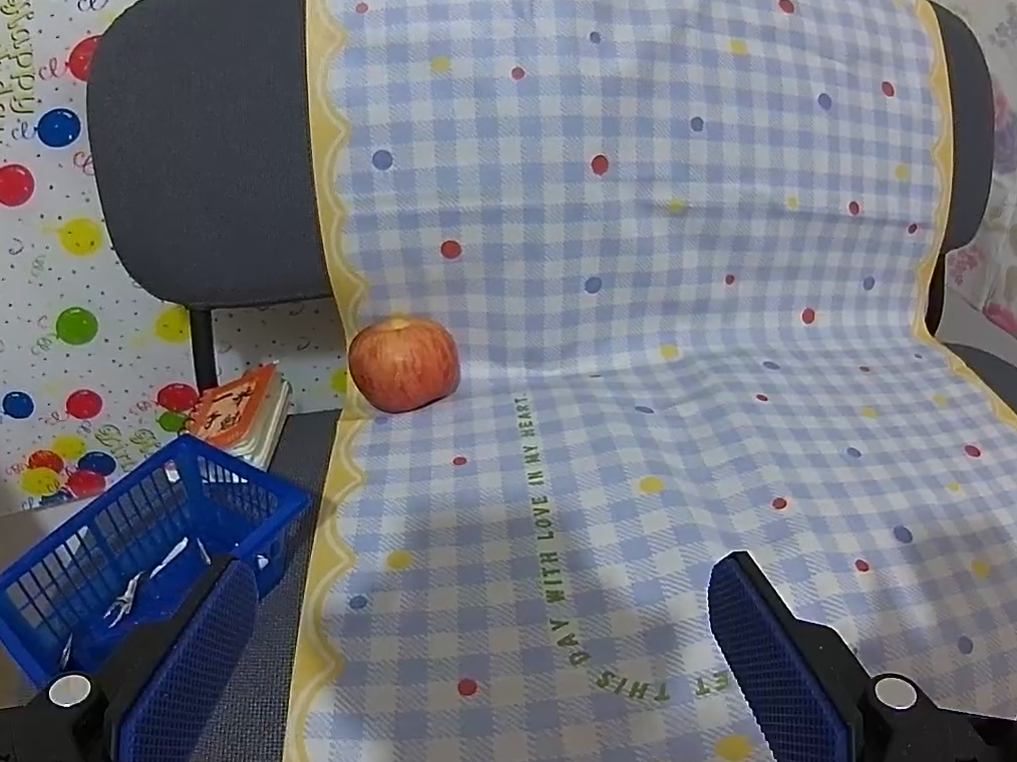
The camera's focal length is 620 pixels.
Would you mind estimating how wide the red apple is?
8.0 cm.
How far does the red apple lie from the point of view of this shot?
43.9 cm.
At what distance from the camera does the blue crate at pixel <192, 492> appear?
35.0 cm.
how far away is the blue checked cloth from the camera in this shot
44.3 cm.
Let me check the distance from the red apple at pixel <403, 361> to the blue checked cloth at pixel <660, 184>.
23.7 cm.
